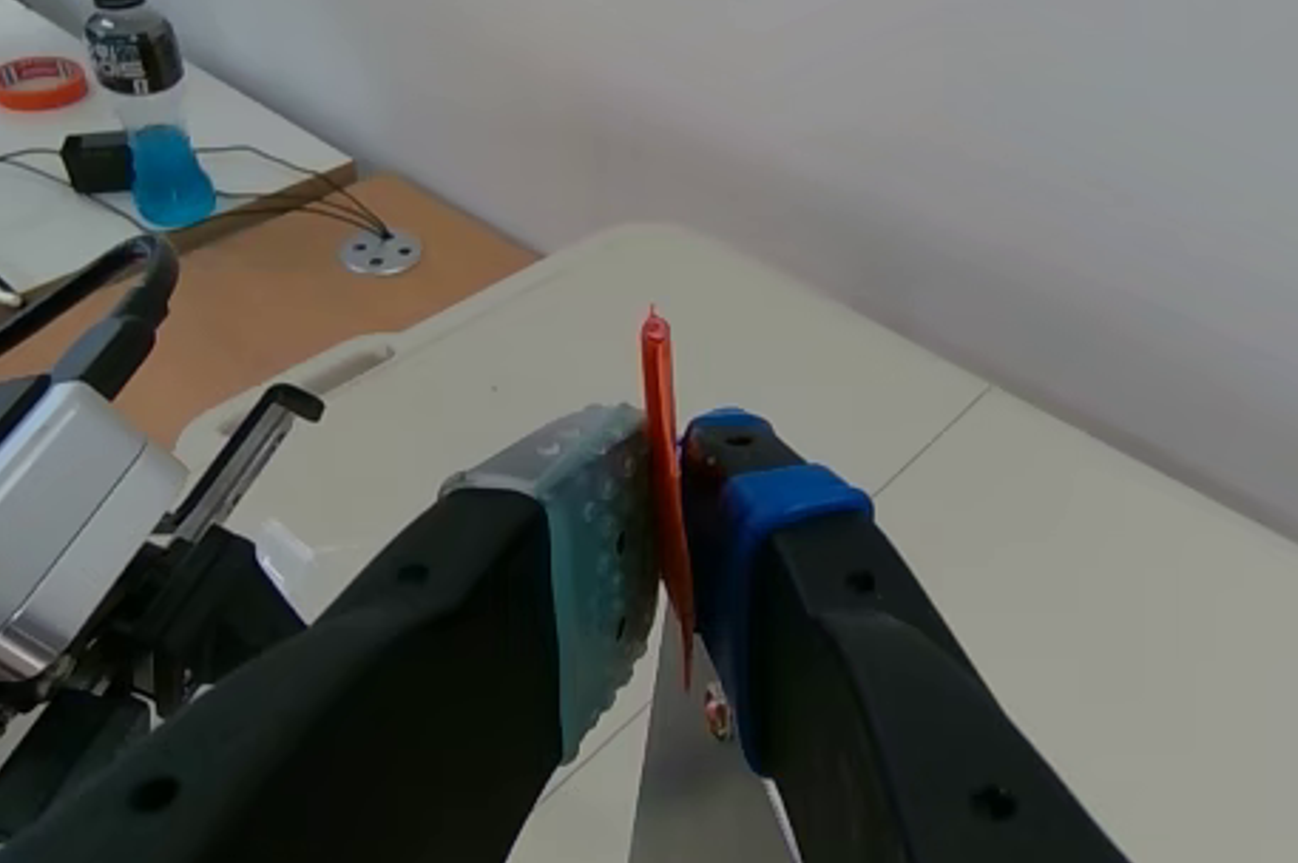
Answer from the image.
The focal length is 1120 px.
Q: Please, the length of the blue solution near (171,188) in cm? Digits only.
A: 9.2
